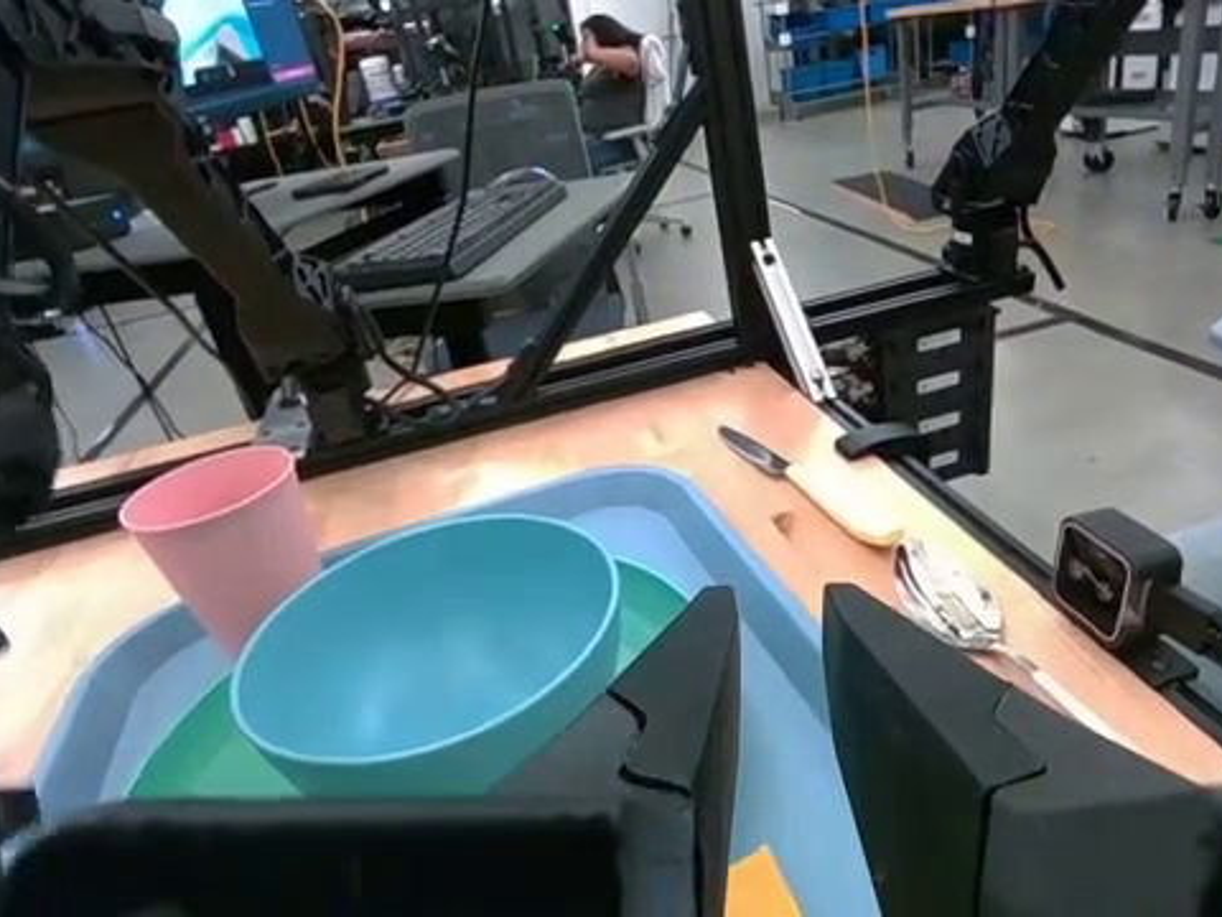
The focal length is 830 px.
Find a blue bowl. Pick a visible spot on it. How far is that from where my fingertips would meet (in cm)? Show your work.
Where the fingertips would meet: at (770, 611), depth ≈ 11.0 cm
Blue bowl: at (418, 671), depth ≈ 37.3 cm
Forward = object depth − fingertip depth = 37.3 − 11.0 = 26.3 cm
Right of the fingertips ≈ -13.5 cm
Down from the fingertips ≈ 7.3 cm
Distance = √(forward² + right² + down²) = √(26.3² + (-13.5)² + 7.3²) = 30.5 cm
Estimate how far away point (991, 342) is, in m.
0.808
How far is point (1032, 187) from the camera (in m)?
0.762
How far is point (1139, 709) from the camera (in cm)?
33.9
